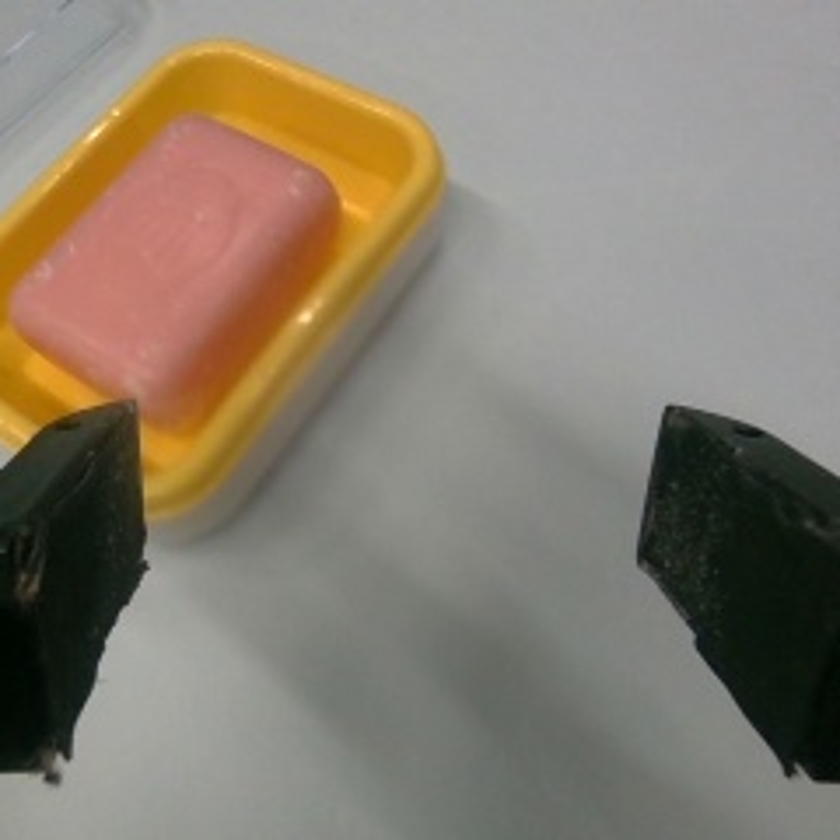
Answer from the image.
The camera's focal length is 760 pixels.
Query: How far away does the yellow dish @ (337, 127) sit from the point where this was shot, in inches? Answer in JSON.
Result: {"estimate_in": 8.3}
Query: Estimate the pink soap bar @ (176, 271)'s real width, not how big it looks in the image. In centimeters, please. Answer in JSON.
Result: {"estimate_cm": 7.5}
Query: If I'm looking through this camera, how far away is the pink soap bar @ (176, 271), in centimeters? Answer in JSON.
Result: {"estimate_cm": 18.0}
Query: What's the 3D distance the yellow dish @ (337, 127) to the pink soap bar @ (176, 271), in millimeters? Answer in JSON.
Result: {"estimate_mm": 68}
